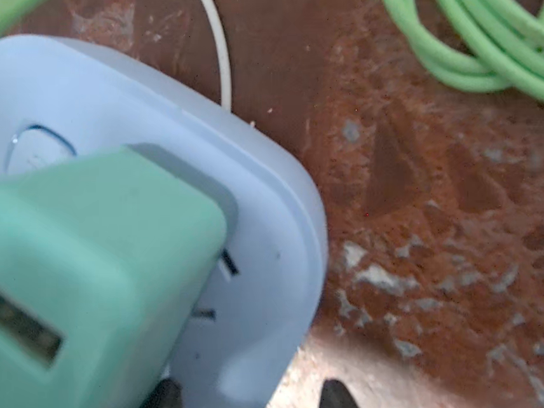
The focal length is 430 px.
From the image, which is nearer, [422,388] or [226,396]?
[226,396]

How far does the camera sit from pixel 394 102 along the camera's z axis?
108 millimetres

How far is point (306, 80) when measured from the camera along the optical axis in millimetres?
114

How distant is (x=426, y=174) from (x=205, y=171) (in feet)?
0.185

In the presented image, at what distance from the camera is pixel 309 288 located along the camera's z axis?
86 millimetres

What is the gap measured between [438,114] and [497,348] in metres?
0.054

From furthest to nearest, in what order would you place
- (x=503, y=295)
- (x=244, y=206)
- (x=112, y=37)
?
(x=112, y=37) → (x=503, y=295) → (x=244, y=206)

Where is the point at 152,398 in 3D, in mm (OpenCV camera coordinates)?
(-24, 36, 89)

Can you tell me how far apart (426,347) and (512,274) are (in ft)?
0.089

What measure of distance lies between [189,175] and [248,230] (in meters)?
0.015

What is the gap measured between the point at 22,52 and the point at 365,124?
83mm

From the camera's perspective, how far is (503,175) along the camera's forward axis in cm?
10.4

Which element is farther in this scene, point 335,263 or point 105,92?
point 335,263

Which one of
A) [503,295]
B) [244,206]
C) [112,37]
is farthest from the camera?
[112,37]

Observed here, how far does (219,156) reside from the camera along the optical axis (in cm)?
8.3

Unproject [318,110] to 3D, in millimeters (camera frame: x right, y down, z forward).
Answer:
(12, -24, 114)

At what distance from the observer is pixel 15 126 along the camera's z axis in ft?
0.308

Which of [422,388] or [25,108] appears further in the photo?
[422,388]

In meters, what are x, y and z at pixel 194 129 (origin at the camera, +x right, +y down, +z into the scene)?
(-0.016, -0.014, 0.084)

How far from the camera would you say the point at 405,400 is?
0.120m

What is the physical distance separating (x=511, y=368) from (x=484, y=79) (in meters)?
0.064

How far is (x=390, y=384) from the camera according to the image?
4.74 inches

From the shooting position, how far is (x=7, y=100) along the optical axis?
92 millimetres
